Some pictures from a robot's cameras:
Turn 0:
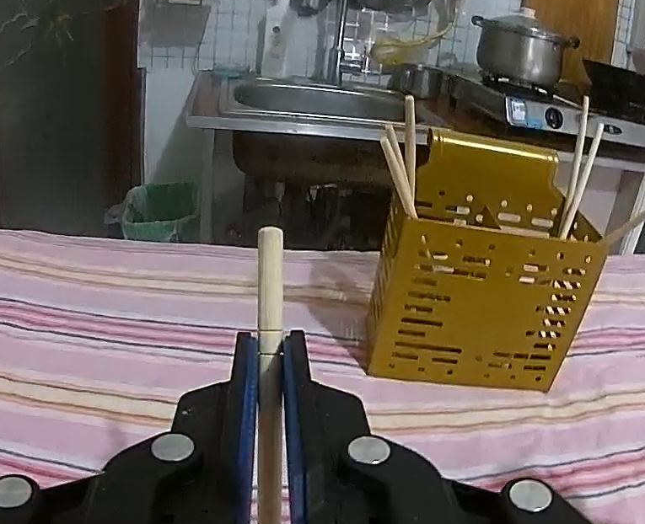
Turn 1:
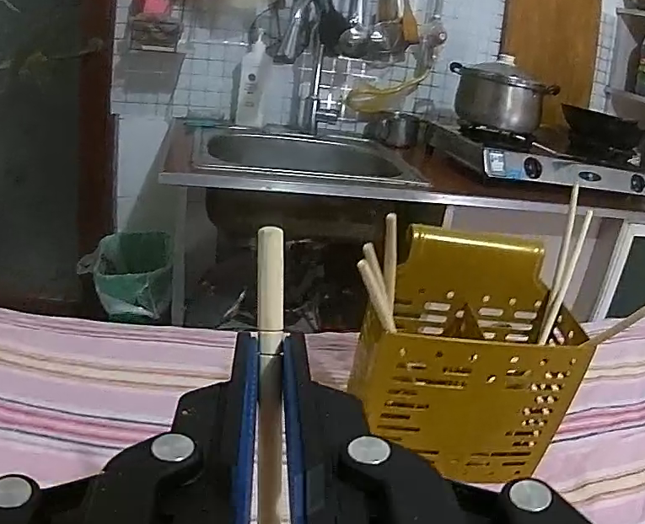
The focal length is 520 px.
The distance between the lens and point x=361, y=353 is 36.6 centimetres.
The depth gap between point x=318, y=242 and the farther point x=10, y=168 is 24.1 centimetres.
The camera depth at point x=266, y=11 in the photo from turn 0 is 139.1 centimetres.
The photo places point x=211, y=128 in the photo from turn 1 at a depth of 136.8 centimetres.
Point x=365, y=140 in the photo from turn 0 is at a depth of 111.9 centimetres.
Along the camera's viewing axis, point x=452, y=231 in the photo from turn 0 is 31.8 centimetres out.
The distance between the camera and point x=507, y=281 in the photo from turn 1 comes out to 37.2 centimetres.
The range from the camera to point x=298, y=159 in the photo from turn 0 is 112.0 centimetres.
